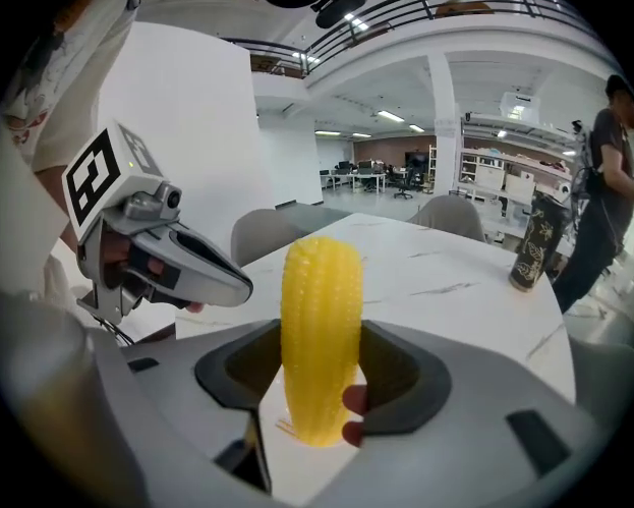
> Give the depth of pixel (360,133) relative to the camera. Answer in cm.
445.5 cm.
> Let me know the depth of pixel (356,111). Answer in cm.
322.4 cm.
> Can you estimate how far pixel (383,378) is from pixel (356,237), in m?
0.432 m.
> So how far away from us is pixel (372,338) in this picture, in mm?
88 mm.
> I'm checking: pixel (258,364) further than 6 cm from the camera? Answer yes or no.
Yes.
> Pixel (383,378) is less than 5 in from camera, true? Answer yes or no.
Yes.
